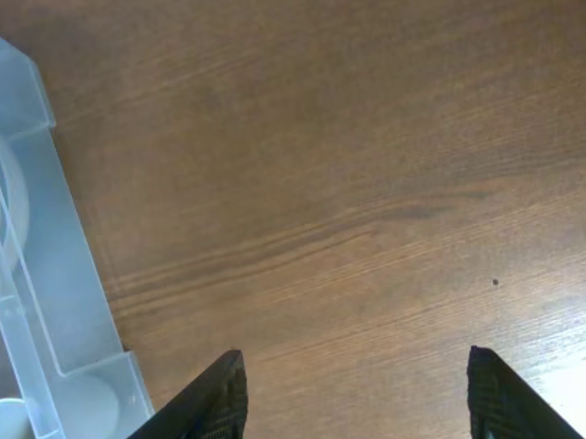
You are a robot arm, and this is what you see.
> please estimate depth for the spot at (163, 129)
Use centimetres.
41.1 cm.
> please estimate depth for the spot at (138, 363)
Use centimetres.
41.0 cm.
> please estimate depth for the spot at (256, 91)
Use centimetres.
39.9 cm.
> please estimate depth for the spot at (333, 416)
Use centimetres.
38.3 cm.
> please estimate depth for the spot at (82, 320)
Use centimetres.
41.6 cm.
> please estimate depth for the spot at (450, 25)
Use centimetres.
37.5 cm.
